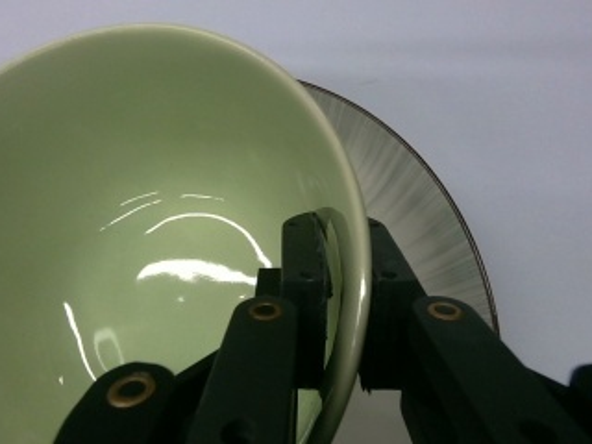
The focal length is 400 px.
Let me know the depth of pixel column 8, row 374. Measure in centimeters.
Approximately 10.2 centimetres.
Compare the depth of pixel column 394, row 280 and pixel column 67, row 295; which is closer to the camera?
Pixel column 394, row 280.
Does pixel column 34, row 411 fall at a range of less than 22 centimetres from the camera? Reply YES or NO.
YES.
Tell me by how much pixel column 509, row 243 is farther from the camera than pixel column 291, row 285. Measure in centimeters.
Approximately 6.5 centimetres.
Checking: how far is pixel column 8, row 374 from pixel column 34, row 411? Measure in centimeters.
Approximately 1.2 centimetres.
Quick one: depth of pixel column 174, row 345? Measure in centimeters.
Approximately 12.1 centimetres.
